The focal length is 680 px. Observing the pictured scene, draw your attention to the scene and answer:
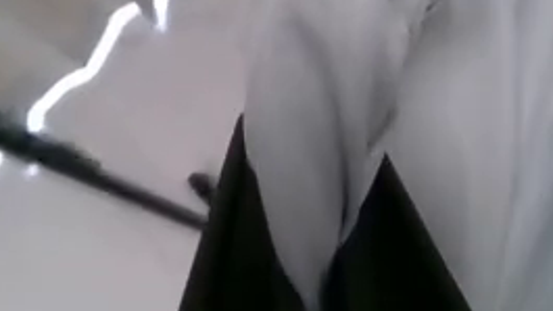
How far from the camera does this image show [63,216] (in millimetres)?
1345

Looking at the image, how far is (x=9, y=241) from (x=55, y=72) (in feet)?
1.200

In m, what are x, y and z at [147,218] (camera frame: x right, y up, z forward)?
(-0.243, -0.117, 1.267)

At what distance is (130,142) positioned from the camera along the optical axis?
133.7 cm

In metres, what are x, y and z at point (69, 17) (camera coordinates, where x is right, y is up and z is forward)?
(-0.421, 0.281, 1.355)

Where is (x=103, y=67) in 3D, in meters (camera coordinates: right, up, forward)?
(-0.369, 0.187, 1.423)

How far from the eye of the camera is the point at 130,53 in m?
1.408

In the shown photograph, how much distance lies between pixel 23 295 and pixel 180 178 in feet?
1.319

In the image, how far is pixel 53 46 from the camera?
4.497ft

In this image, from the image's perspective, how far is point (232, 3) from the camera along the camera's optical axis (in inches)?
52.72

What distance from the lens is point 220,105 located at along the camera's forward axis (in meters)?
1.280

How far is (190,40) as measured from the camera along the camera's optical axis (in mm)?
1355

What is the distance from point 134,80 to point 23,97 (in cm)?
24.5

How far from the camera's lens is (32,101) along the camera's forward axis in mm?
1420

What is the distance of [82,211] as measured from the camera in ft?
4.363
